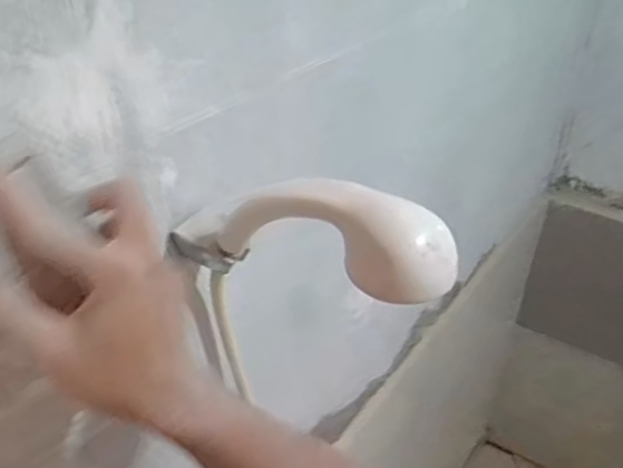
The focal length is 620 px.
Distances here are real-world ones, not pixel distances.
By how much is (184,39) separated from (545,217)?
141.1 cm

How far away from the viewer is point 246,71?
0.513m

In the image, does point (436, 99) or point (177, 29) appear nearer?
point (177, 29)

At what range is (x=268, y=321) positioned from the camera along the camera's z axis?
1.110m

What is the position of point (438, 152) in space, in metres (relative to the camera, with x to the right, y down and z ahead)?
(0.354, -0.228, 1.715)

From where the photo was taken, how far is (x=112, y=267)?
1.173 ft

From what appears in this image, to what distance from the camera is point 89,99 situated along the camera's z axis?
1.294 ft

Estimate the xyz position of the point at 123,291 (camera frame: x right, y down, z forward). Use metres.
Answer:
(-0.109, 0.033, 0.360)

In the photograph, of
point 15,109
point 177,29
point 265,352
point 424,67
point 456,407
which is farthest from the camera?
point 456,407

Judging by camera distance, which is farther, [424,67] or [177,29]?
[424,67]

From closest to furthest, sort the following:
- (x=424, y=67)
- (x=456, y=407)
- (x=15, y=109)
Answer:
(x=15, y=109)
(x=424, y=67)
(x=456, y=407)

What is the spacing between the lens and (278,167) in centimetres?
60.2

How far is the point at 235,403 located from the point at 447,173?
1.440 meters

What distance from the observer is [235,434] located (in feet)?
1.291

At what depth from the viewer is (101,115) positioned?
1.330ft

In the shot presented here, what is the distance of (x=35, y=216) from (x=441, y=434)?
205.0 cm

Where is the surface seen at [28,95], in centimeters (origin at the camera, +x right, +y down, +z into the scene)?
(-16.3, -8.0, 36.0)

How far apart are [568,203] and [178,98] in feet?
4.400

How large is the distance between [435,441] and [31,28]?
2118mm

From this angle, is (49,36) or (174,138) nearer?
(49,36)

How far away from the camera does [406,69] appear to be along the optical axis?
5.461ft

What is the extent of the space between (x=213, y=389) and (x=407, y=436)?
1.952m

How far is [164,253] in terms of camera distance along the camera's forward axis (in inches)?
19.71
